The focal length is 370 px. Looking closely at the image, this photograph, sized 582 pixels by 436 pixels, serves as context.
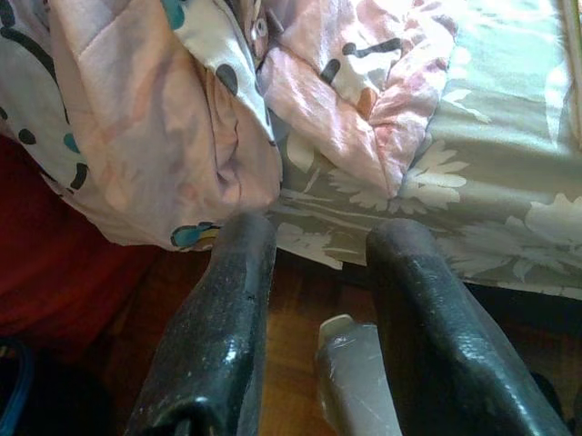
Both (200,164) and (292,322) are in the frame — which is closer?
(200,164)

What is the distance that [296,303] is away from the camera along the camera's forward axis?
686 mm

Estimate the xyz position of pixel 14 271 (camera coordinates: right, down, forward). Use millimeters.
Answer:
(-356, 70, 475)

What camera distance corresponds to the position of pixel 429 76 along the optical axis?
288 millimetres

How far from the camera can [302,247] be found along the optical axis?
18.69 inches

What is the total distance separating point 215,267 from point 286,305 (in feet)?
2.08

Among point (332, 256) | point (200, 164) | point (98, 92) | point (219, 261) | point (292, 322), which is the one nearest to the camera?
point (219, 261)

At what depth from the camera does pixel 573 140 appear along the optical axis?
0.917 feet

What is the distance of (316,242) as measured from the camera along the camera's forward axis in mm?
466

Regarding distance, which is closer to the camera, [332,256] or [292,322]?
[332,256]

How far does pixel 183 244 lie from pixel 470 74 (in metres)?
0.32

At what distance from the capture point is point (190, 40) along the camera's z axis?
26.5cm

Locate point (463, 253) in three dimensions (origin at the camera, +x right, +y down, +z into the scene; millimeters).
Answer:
(181, 39, 381)

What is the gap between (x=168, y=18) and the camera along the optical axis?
0.844 ft

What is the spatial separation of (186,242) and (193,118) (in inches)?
5.57

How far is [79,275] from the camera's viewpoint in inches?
22.44

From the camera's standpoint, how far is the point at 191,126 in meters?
0.30

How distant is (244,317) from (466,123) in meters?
0.29

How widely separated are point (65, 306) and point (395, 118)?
1.811ft

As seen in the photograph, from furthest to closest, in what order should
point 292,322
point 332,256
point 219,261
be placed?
point 292,322 > point 332,256 > point 219,261

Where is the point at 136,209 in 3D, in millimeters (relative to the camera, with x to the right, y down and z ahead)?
(-144, -7, 348)

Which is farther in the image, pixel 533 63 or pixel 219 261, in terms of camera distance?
pixel 533 63

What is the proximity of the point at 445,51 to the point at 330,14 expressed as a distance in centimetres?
9.8
